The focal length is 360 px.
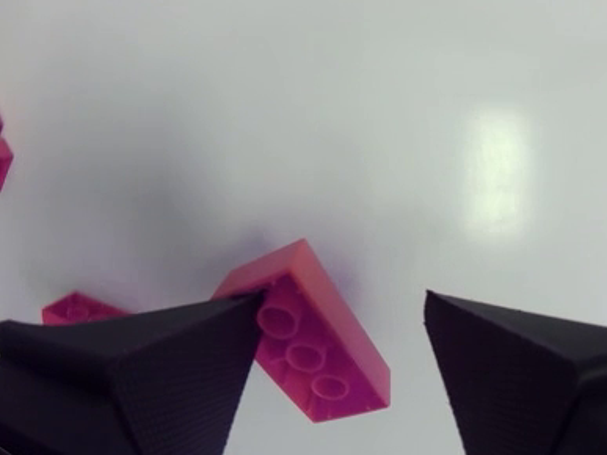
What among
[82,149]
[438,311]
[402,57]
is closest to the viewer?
[438,311]

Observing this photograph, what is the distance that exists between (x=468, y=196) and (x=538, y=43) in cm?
8.7

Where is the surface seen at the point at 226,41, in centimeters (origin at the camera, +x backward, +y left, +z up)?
(-14.5, 3.7, 8.3)

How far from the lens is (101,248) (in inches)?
6.63

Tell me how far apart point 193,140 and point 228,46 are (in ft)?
0.15

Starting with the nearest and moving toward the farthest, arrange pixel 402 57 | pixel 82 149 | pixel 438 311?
pixel 438 311, pixel 402 57, pixel 82 149

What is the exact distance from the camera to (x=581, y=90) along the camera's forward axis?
12.7 centimetres

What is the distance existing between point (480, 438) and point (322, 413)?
7.0 cm

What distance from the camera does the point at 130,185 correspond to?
0.16 m

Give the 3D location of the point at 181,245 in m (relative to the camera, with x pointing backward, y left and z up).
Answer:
(-0.162, 0.058, -0.009)

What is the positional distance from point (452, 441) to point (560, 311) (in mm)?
96

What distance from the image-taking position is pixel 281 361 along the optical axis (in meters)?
0.13

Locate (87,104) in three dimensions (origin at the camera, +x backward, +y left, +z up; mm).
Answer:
(-157, 118, 62)

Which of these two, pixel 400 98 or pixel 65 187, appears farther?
pixel 65 187

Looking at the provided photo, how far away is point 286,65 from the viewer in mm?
144

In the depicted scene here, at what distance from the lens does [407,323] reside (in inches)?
6.14

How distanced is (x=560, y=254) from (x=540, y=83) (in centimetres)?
8.5

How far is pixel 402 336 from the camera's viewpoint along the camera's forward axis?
0.16 meters

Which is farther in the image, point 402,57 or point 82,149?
point 82,149

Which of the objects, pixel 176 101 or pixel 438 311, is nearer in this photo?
pixel 438 311

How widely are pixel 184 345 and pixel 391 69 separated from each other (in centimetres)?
13.0

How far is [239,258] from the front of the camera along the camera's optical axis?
0.524 feet

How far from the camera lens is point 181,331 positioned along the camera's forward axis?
7.1 cm
